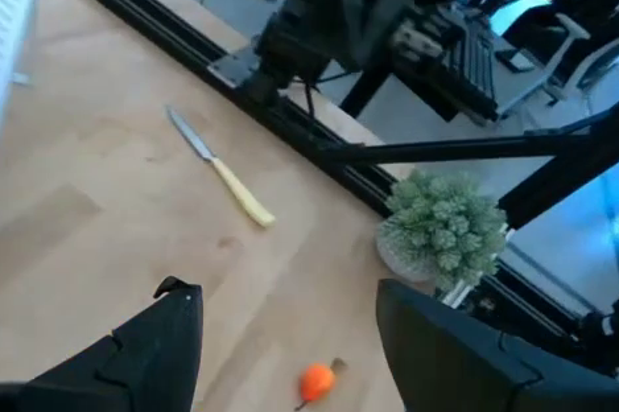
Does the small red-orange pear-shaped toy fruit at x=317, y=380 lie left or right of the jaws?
right

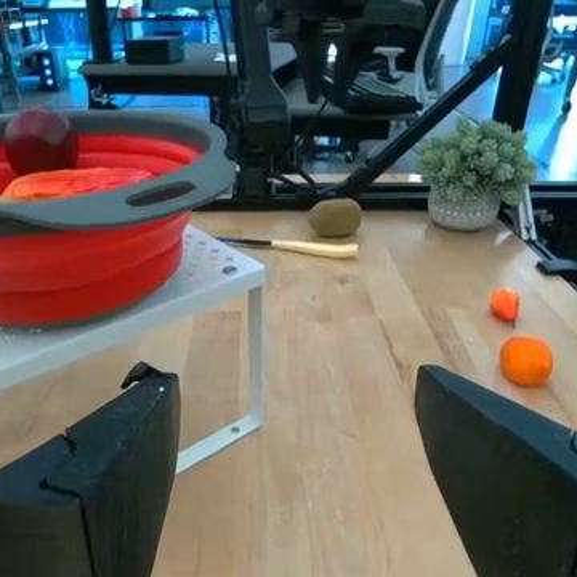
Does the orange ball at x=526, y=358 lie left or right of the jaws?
right

